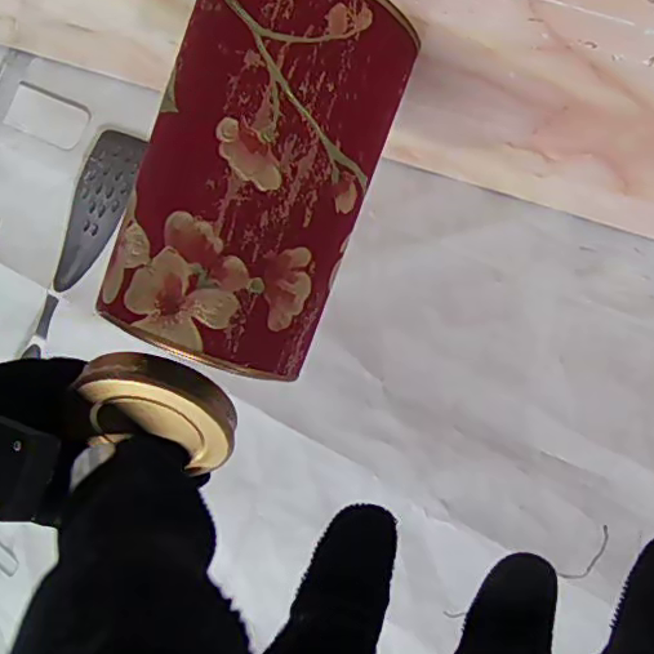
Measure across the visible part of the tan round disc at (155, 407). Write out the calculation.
True size ≈ 8.2 cm
Edge pixels: (77, 382), (234, 433)
Size in pixels = √((234 - 77)² + (433 - 382)²) = 165 px
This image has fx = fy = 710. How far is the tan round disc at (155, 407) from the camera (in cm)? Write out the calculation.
Distance from the camera = focal length · true size / size in pixels = 710 · 8.2 / 165 = 35.3 cm
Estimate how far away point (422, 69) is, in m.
0.35
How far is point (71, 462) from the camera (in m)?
0.37
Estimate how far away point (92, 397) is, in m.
0.36
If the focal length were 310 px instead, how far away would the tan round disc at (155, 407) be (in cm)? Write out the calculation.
Distance from the camera = focal length · true size / size in pixels = 310 · 8.2 / 165 = 15.4 cm
